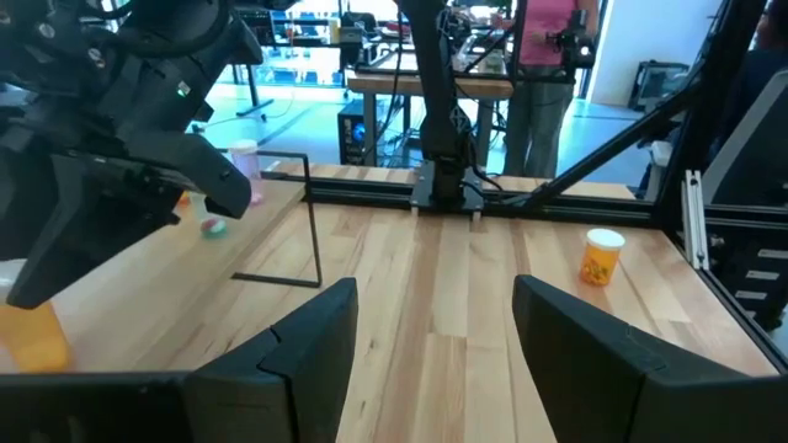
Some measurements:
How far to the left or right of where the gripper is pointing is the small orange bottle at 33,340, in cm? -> Close to 21.2 cm left.
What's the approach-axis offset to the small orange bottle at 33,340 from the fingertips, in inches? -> Looks like 3.4 in.
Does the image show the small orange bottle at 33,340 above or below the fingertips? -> The small orange bottle at 33,340 appears below the fingertips in the image.
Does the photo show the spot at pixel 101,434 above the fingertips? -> No.
